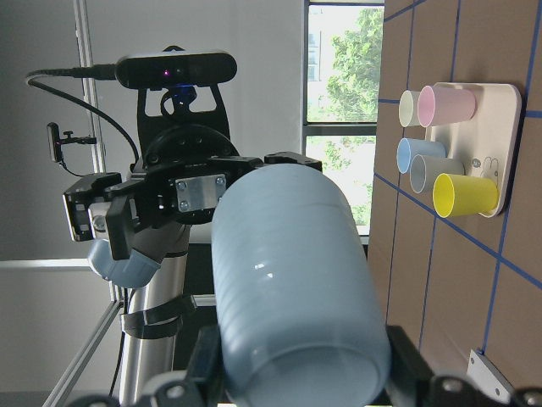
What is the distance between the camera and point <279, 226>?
Looking through the camera, point <279, 226> is about 0.147 metres away.
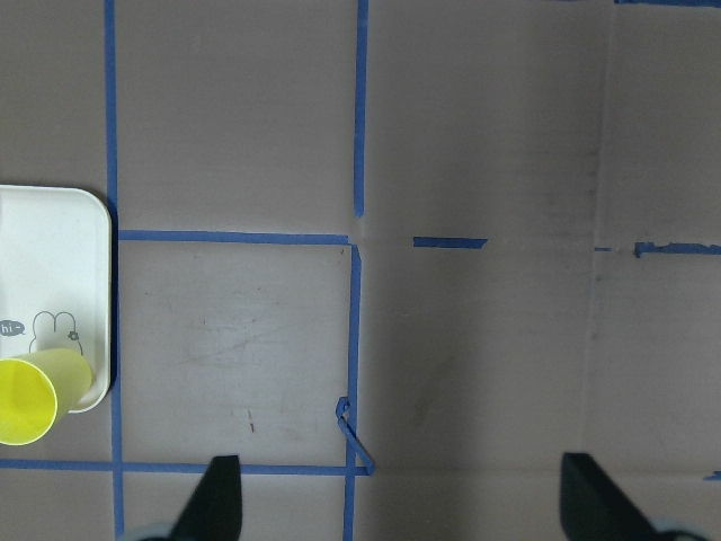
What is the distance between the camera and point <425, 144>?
Looking through the camera, point <425, 144> is about 0.510 metres away.
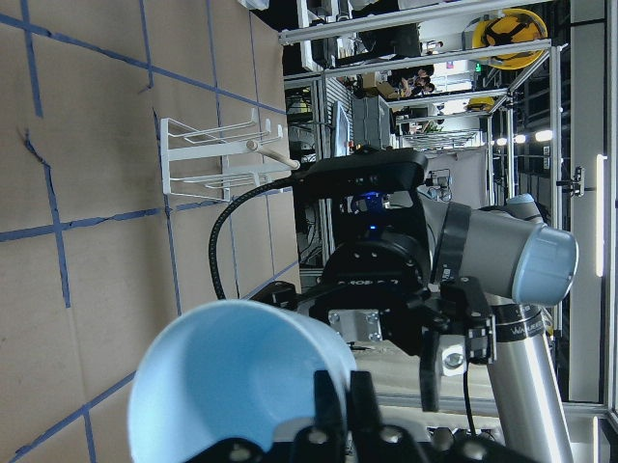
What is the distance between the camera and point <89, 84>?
Looking through the camera, point <89, 84> is about 0.615 metres away.
